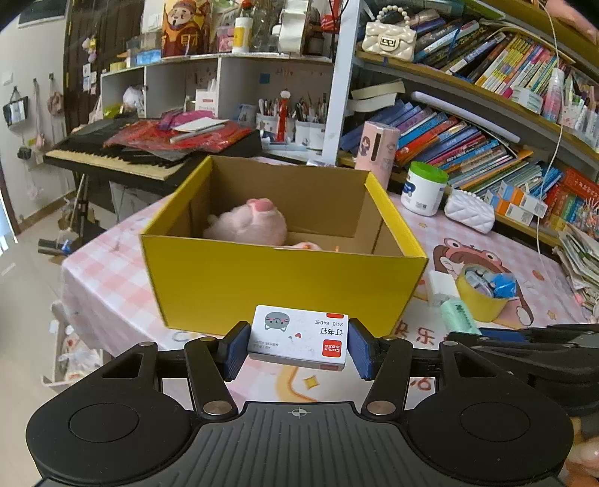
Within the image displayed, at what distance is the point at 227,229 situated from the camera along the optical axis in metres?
0.335

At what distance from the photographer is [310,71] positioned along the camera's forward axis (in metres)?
0.843

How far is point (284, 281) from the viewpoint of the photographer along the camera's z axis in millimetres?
228

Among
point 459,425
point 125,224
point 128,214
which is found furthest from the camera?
point 128,214

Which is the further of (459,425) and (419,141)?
(419,141)

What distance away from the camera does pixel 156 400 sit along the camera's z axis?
58mm

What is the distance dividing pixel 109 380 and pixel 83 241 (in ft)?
4.795

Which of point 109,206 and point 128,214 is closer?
point 128,214

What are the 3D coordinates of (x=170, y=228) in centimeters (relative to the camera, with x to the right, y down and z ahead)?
(-13.0, -3.0, 25.6)

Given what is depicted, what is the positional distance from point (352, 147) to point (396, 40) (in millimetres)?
328

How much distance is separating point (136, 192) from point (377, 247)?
1.234 metres

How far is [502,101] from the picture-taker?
451 millimetres

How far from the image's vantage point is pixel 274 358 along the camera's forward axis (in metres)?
0.141

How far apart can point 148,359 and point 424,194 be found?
59.3cm

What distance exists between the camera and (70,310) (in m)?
0.372

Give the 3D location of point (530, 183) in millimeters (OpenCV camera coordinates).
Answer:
(638, -207, 561)

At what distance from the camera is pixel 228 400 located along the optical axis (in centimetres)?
6.4

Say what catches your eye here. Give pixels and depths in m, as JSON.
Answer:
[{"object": "electric keyboard", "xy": [112, 153], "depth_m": 0.668}, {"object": "yellow box", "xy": [277, 284], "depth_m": 0.230}, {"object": "white staple box", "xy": [298, 336], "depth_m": 0.144}]
